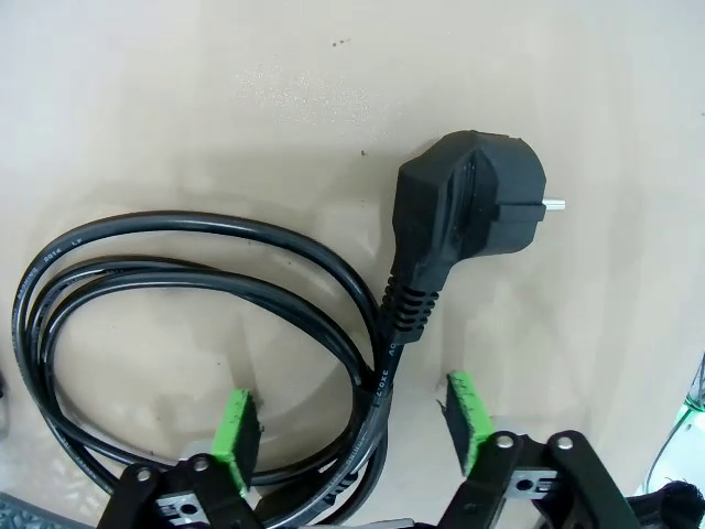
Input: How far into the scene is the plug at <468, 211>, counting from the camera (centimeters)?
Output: 10.6 cm
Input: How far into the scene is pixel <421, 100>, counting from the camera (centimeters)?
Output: 12.3 cm
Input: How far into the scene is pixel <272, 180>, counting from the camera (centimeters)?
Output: 12.8 cm
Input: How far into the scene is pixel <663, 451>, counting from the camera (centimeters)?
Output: 20.1 cm
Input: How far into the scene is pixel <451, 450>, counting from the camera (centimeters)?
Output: 17.2 cm
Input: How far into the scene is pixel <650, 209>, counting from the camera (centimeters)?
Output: 14.2 cm
